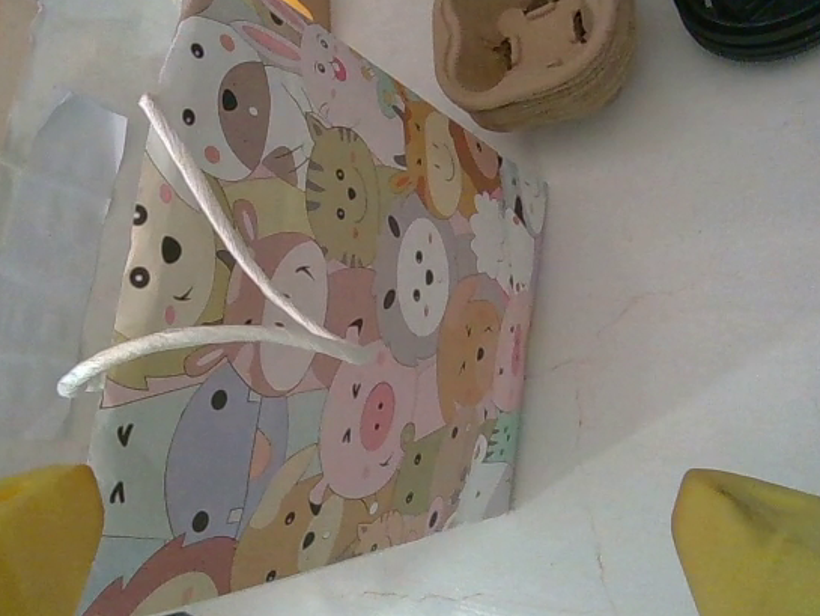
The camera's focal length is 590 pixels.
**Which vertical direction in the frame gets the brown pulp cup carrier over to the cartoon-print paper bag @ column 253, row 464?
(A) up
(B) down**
(B)

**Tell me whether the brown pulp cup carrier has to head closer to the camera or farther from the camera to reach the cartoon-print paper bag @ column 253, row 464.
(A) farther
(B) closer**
(B)

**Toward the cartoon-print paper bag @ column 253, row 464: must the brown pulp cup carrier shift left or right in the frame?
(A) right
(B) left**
(B)

